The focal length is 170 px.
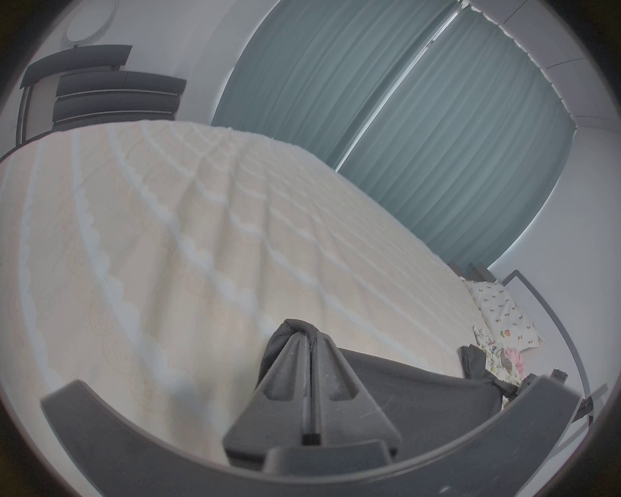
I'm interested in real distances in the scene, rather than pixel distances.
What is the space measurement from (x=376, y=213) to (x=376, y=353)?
2.254ft

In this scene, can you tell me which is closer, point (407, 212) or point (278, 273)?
point (278, 273)

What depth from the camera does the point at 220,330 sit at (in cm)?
10.5

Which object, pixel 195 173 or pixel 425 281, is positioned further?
pixel 425 281

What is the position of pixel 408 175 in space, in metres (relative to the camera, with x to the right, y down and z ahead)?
(0.817, -0.600, 1.195)

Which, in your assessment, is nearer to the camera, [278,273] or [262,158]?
[278,273]

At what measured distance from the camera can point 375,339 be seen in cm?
18.0

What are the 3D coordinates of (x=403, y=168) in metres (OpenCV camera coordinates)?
(0.768, -0.653, 1.184)

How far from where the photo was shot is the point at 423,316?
0.949 feet

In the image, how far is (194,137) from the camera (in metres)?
0.312

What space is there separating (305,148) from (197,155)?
1312 millimetres

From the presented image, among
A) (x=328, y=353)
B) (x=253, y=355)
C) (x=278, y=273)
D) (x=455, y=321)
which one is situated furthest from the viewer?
(x=455, y=321)

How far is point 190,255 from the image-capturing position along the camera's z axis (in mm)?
130

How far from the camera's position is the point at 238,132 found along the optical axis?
51.5 centimetres

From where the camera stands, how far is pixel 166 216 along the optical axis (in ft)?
0.453

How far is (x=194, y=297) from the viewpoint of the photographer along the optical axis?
0.358 ft

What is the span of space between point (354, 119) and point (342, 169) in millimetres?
431

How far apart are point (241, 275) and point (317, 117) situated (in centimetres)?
155.5

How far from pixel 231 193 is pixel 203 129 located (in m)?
0.367

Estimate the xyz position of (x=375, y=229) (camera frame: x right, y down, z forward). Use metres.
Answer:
(0.215, -0.061, 0.524)

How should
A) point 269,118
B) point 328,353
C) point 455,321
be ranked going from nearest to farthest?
point 328,353 → point 455,321 → point 269,118

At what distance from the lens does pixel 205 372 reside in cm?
8.0

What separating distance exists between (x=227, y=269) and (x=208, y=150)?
0.313m
